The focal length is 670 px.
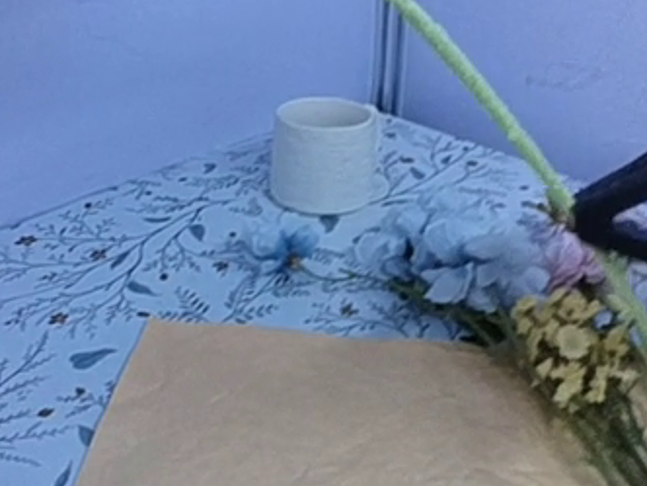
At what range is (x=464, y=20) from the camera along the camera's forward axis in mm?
803

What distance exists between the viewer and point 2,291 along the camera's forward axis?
48.3cm

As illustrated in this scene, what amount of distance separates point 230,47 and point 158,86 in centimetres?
9.9

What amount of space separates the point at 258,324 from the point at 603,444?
246mm

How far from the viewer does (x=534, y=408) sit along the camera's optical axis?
0.399m

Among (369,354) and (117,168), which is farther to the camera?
(117,168)

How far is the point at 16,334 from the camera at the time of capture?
0.439 meters

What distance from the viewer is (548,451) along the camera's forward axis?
36.6cm

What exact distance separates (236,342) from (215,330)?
22 mm

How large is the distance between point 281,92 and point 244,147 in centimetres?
9.0

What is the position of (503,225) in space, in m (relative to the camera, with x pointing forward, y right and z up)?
(0.443, 0.123, 0.011)

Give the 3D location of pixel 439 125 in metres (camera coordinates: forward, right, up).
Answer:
(0.895, 0.160, 0.160)

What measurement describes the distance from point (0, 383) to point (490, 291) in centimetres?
33.0

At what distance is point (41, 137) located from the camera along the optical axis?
22.23 inches

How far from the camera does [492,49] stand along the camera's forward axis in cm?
79.4

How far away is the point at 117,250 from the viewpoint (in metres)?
0.543

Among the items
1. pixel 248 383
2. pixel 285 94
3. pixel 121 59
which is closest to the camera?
pixel 248 383

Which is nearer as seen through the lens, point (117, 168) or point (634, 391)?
point (634, 391)

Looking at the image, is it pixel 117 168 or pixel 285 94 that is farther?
pixel 285 94

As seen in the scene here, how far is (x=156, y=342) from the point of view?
0.445 meters

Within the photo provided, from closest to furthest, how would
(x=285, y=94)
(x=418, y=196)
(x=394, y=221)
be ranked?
(x=394, y=221) → (x=418, y=196) → (x=285, y=94)

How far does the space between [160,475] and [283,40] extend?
1.785 feet

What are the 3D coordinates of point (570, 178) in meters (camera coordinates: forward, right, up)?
(0.784, 0.306, 0.078)
